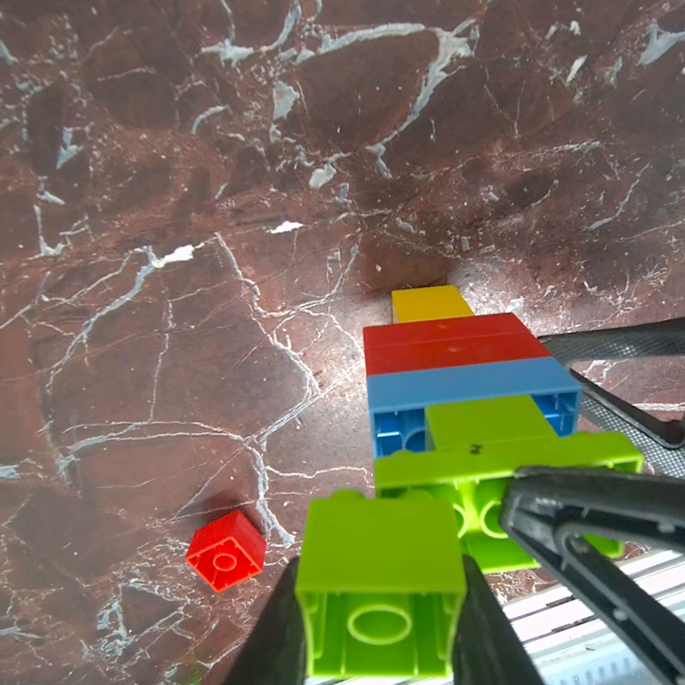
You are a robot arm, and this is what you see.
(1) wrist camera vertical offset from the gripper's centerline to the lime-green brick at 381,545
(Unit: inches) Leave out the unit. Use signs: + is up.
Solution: +0.6
